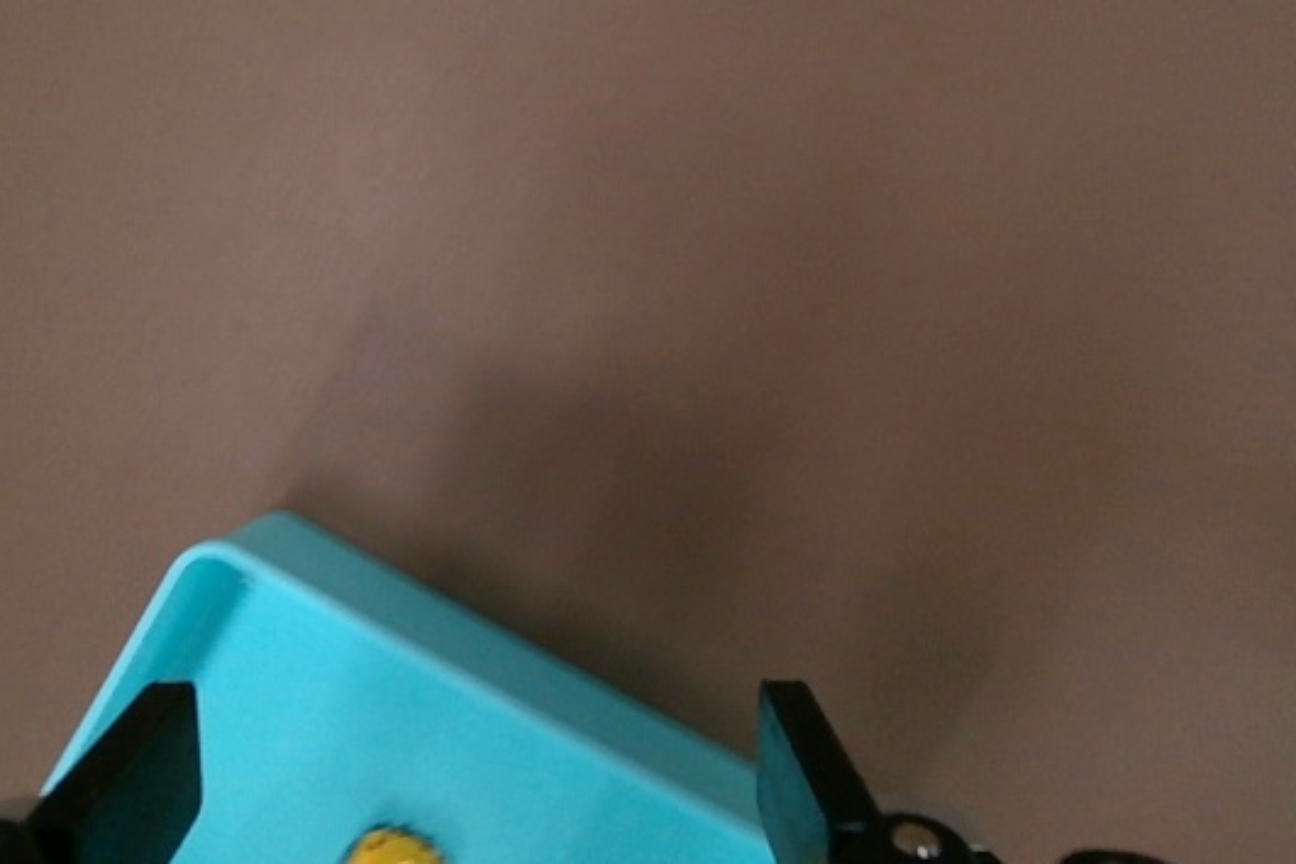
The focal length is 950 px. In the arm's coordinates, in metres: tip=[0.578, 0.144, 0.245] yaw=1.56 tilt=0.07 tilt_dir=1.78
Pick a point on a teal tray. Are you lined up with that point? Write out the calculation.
Teal tray: at (367, 704)
Going straight down, the gripper lands at: (477, 443)
Error right in the image ≈ -0.052 m
Error up in the image ≈ -0.116 m
Image right, in the arm's axes = (cos(yaw), sin(yaw)) = (cos(1.56), sin(1.56)) = (0.011, 1.000)
Image up, in the arm's axes = (-sin(yaw), cos(yaw)) = (-1.000, 0.011)
Move = error right × image right + error up × image up = -0.052 × (0.011, 1.000) + (-0.116) × (-1.000, 0.011) = (0.115, -0.053) m
New position = tip + move = (0.578, 0.144) + (0.115, -0.053) = (0.693, 0.091) m
Distance to move = √(0.115² + (-0.053)²) = 0.127 m
Lined up (within 0.02 m)? 0.127 ≥ 0.02, so no
